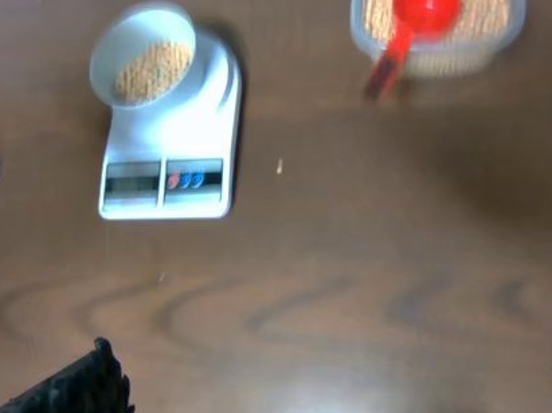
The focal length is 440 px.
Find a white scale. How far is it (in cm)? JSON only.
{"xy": [168, 168], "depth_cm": 47.2}
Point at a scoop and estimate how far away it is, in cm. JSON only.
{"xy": [427, 4], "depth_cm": 41.9}
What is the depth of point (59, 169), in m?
0.53
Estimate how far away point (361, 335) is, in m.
0.40
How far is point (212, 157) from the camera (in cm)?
46.5
